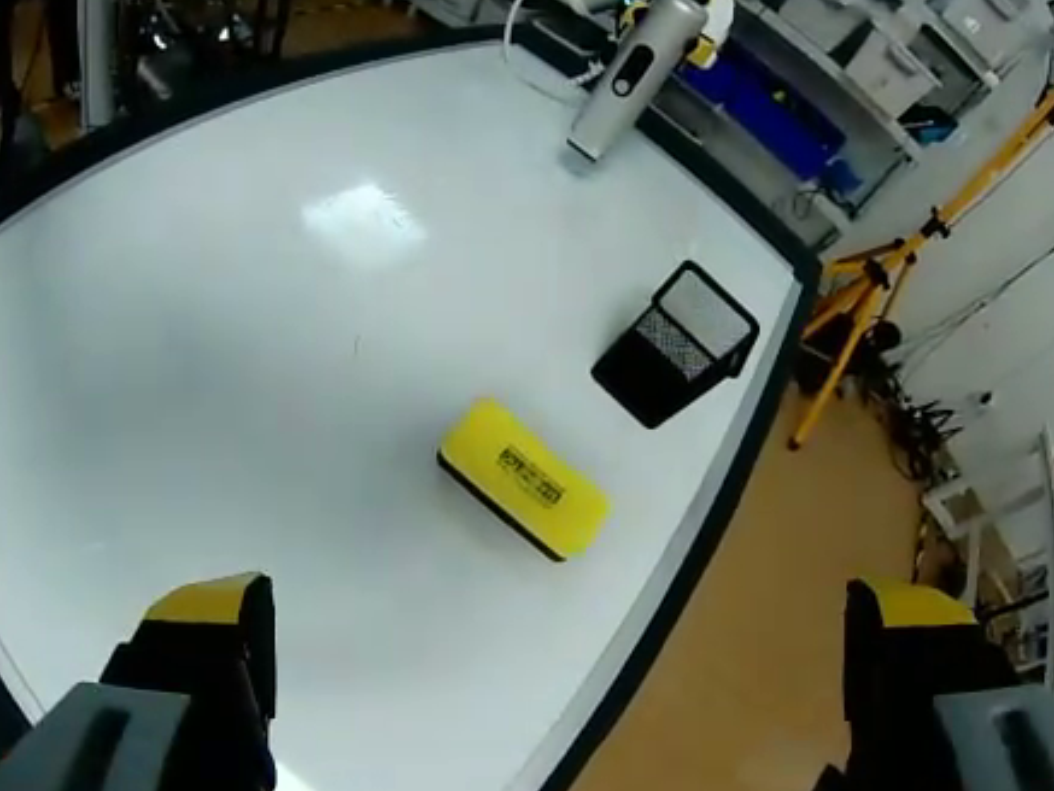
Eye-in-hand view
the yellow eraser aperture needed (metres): 0.052
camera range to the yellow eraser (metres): 0.305
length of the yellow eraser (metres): 0.111
